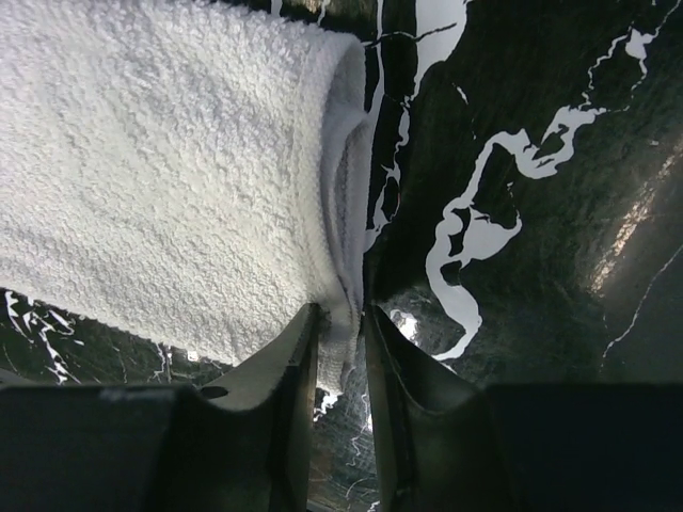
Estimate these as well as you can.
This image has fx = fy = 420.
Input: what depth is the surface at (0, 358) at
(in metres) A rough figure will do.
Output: roughly 0.27 metres
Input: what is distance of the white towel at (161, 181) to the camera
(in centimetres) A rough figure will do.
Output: roughly 13 centimetres
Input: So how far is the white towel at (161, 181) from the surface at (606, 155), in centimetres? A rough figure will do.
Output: roughly 13 centimetres
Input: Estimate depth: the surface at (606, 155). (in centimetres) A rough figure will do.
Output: roughly 11 centimetres
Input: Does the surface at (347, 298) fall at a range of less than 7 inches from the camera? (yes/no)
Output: yes
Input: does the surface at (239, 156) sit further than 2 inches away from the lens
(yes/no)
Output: yes
